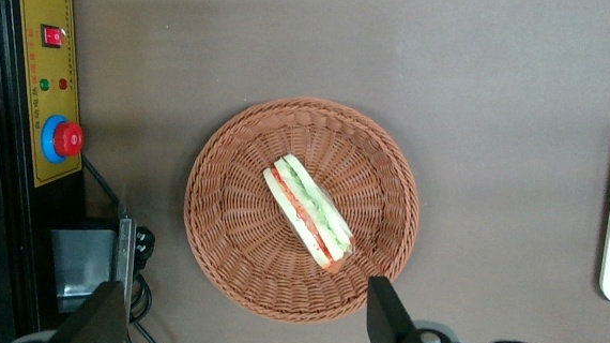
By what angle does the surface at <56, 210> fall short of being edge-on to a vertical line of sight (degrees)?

roughly 2°

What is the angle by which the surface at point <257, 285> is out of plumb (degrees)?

roughly 37°

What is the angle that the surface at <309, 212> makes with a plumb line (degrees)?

roughly 45°

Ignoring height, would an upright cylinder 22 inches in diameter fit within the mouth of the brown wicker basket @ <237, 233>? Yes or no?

no

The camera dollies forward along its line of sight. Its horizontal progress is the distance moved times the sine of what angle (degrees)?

roughly 13°

